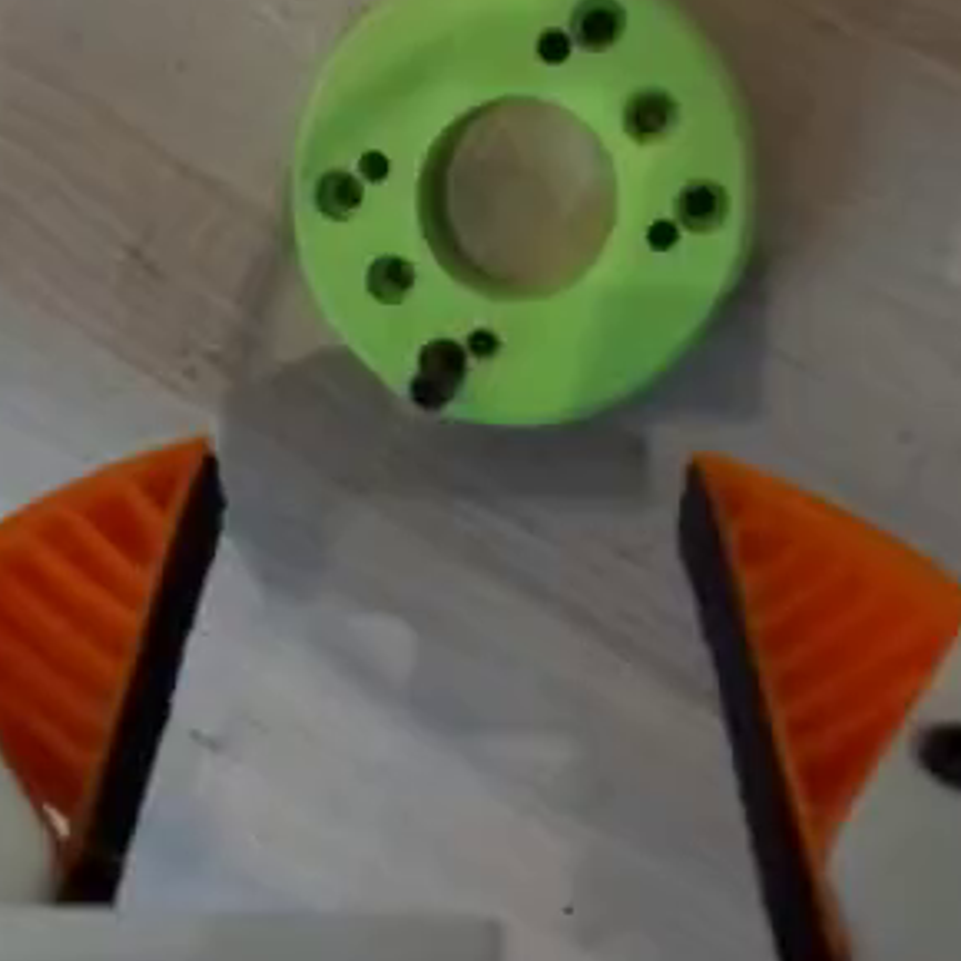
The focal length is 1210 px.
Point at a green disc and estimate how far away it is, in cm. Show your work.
Location: (521, 24)
Opposite edges: (293, 188), (753, 188)
Apparent span = 753 - 293 = 460 px
Physical span ≈ 8.8 cm
Distance = focal length · physical span / apparent span = 1210 · 8.8 / 460 = 23.1 cm
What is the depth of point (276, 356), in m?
0.267
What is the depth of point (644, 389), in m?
0.256
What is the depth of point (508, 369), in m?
0.240
